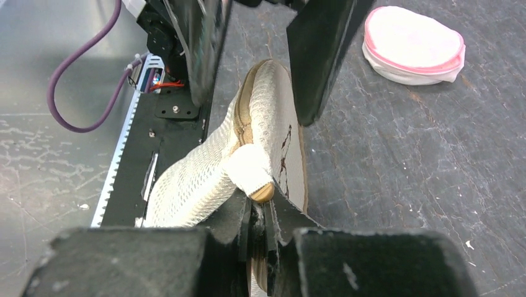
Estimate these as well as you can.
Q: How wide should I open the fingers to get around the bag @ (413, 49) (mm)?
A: 162 millimetres
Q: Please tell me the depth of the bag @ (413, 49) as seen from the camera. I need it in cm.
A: 43.9 centimetres
